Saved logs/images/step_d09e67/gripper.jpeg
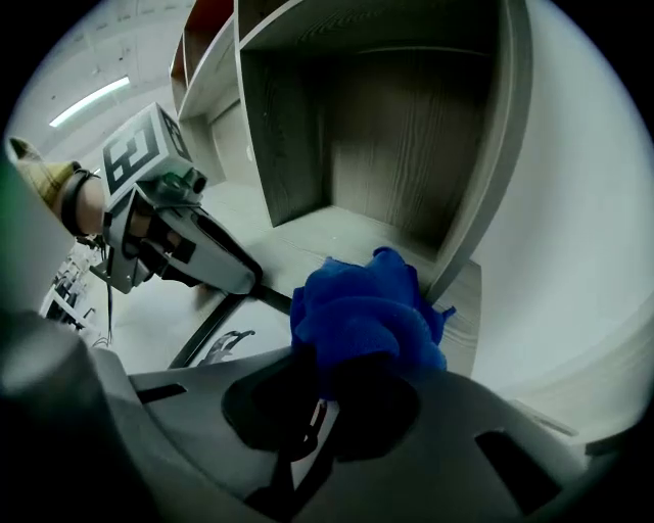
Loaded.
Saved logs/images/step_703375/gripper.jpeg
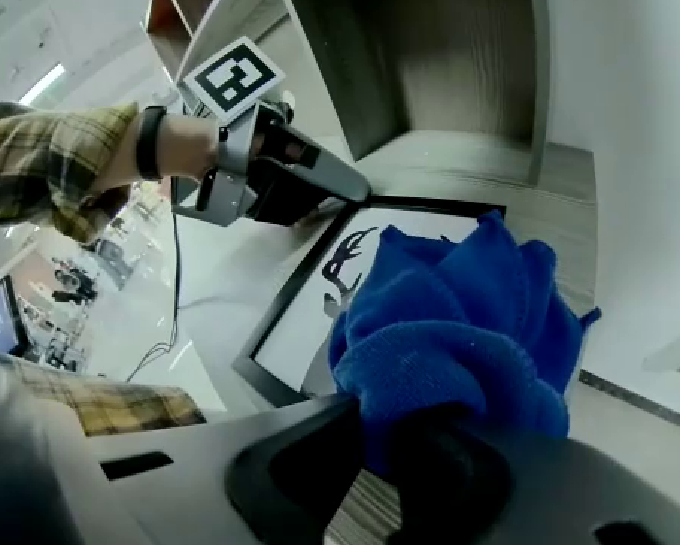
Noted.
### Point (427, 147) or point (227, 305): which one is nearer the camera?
point (227, 305)

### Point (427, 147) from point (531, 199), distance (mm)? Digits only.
176

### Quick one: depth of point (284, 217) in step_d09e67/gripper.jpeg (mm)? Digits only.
260

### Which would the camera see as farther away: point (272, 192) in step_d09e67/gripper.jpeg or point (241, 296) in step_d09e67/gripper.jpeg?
point (272, 192) in step_d09e67/gripper.jpeg

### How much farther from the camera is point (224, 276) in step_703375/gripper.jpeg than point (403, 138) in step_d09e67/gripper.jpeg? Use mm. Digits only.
121

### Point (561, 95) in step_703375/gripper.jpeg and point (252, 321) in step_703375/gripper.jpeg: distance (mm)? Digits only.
432

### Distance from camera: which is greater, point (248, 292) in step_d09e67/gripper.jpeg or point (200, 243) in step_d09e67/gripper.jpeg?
point (248, 292) in step_d09e67/gripper.jpeg

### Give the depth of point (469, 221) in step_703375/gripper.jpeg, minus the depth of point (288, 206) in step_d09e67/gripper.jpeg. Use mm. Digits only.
-90

